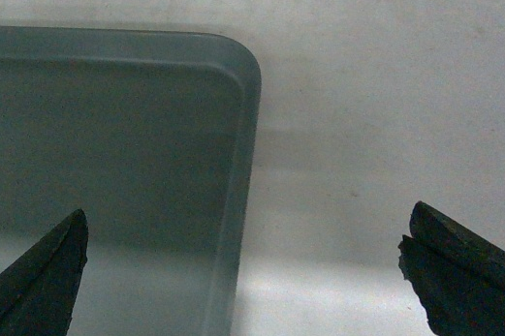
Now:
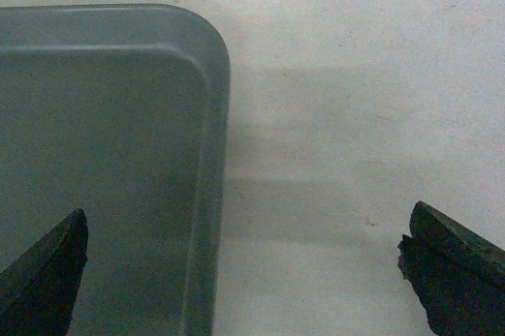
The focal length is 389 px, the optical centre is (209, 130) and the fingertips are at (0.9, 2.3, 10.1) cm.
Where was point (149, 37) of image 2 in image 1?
[201, 57]
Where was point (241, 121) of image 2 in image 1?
[264, 125]
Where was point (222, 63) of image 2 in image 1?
[254, 79]
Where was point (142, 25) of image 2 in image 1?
[197, 48]
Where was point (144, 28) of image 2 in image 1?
[199, 50]
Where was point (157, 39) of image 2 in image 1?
[207, 59]
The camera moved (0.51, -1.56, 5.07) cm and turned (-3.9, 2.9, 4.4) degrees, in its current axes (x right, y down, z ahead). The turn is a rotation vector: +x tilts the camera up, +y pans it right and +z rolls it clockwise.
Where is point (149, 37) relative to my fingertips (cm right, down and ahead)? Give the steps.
Match in image 1: (201, 57)
Lens distortion: small
Without the rotation = (201, 57) rotated by (3.9, -2.9, -4.4) degrees = (174, 31)
Disparity in x = 174 - 149 = 25 px
Pixels from centre = 174 - 209 = -35 px
Depth = (focal length · move right - pixels from centre · move ahead) / disparity = (389 · 0.51 - (-35) · 5.07) / 25 = (198.39 - (-177.45)) / 25 = 375.84 / 25 = 15.0 cm
Right of the camera = (x - centre x) · depth / focal length = (149 - 209) · 15.0 / 389 = -2.3 cm
Down from the camera = (y - centre y) · depth / focal length = (37 - 130) · 15.0 / 389 = -3.6 cm
Offset = (right, down, depth) - fingertips = (-2.3, -3.6, 15.0) - (0.9, 2.3, 10.1) = (-3.2, -5.9, 4.9) cm
Between the fingers? no
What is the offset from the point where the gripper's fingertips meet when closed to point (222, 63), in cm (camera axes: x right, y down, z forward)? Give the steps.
Match in image 1: (254, 79)
Lens distortion: small
Without the rotation = (254, 79) rotated by (3.9, -2.9, -4.4) degrees = (229, 49)
Disparity in y = 49 - 63 = -14 px
Pixels from centre = 49 - 130 = -81 px
Depth = (focal length · move down - pixels from centre · move ahead) / disparity = (389 · (-1.56) - (-81) · 5.07) / (-14) = (-606.84 - (-410.67)) / (-14) = -196.17 / (-14) = 14.0 cm
Right of the camera = (x - centre x) · depth / focal length = (222 - 209) · 14.0 / 389 = 0.5 cm
Down from the camera = (y - centre y) · depth / focal length = (63 - 130) · 14.0 / 389 = -2.4 cm
Offset = (right, down, depth) - fingertips = (0.5, -2.4, 14.0) - (0.9, 2.3, 10.1) = (-0.4, -4.7, 3.9) cm
Between the fingers? no
